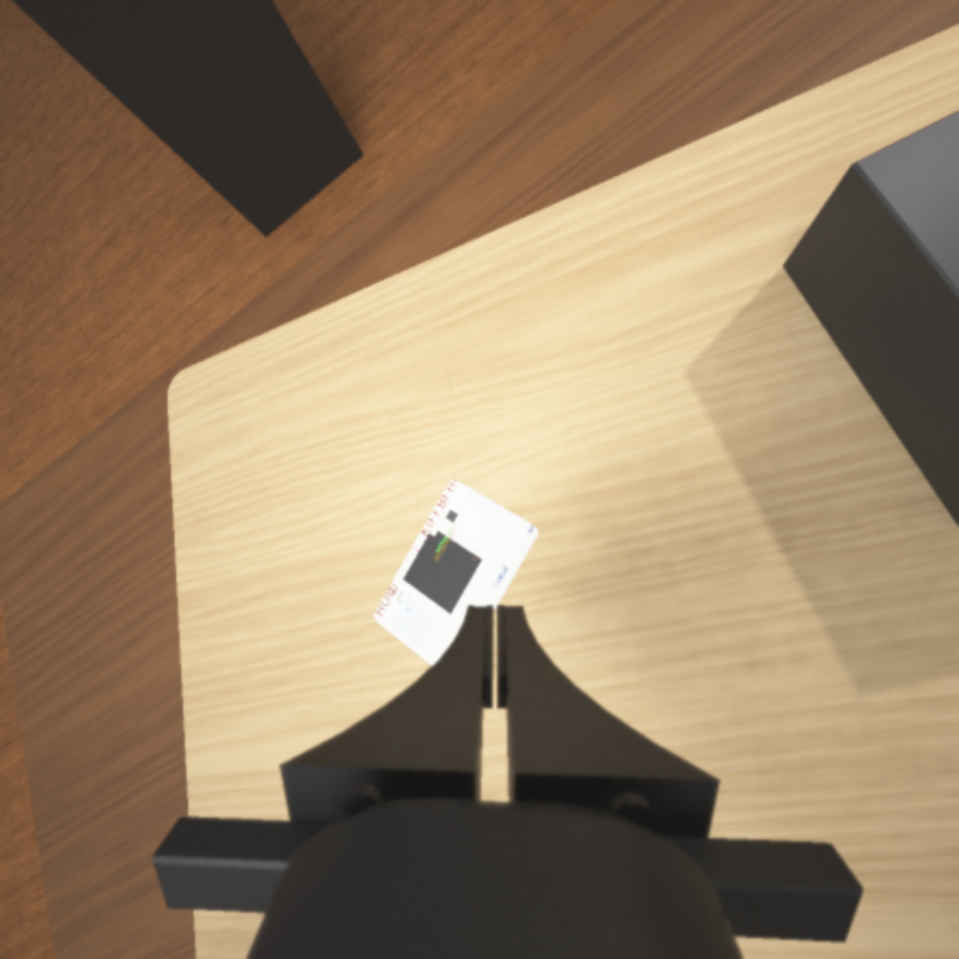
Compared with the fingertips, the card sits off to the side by 2.1 cm left.
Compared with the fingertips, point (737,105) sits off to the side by 12.0 cm right.
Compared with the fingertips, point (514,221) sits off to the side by 0.9 cm right.
